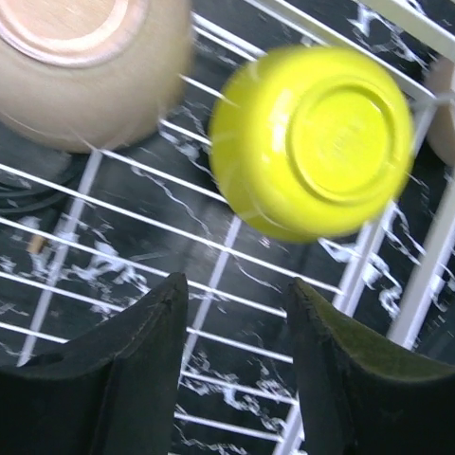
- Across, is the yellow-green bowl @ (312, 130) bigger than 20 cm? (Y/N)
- N
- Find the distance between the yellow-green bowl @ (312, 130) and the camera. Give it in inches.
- I'd say 7.5 in.
